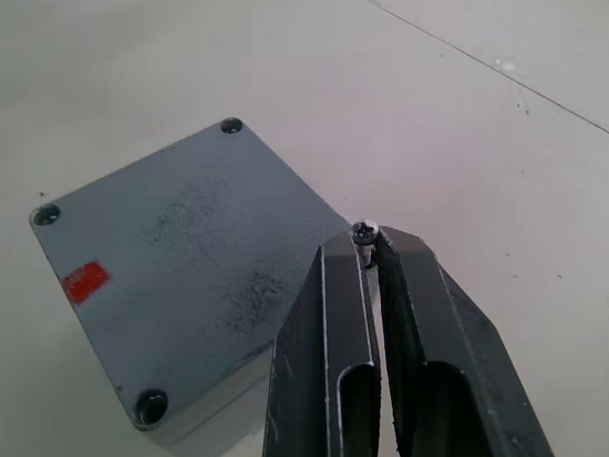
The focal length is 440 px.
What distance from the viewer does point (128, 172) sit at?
137 mm

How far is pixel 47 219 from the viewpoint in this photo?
4.95 inches

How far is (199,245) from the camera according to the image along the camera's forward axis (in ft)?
0.387

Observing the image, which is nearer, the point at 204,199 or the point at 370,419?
the point at 370,419

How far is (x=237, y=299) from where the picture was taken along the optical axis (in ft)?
0.352

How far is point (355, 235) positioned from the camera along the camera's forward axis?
0.306 ft

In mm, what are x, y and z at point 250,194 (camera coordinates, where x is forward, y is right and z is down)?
(129, -16, -10)

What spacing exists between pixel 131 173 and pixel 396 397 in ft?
0.349

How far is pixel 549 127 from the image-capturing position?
0.761 feet

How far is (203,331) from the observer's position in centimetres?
10.3

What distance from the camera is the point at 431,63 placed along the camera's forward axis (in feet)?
0.888

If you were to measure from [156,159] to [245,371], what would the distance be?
7.4 cm

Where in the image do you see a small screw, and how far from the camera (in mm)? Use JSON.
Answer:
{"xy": [365, 232], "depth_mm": 95}

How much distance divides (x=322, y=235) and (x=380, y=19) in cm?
24.7

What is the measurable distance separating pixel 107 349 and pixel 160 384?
0.016 meters

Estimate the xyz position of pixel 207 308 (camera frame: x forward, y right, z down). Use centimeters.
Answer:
(10.6, -2.4, 1.9)

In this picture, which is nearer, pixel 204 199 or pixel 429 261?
pixel 429 261

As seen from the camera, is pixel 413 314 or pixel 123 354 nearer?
pixel 413 314
